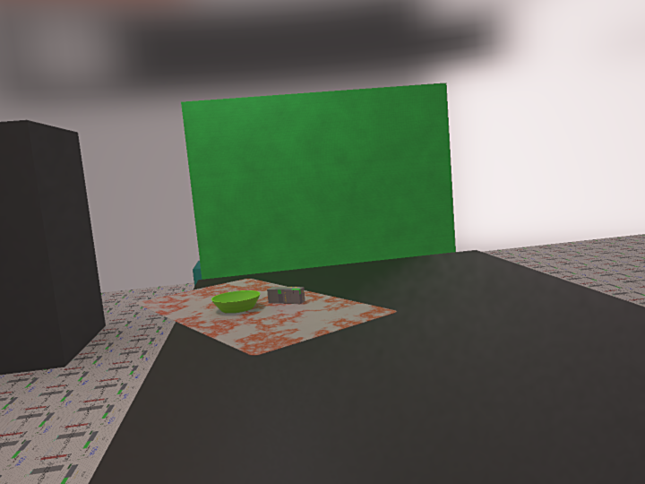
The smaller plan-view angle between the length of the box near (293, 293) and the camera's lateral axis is 25°.
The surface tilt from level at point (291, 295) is 90°.
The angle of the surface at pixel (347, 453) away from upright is 90°.
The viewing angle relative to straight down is 82°.
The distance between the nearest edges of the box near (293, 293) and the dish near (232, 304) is 0.6 inches.
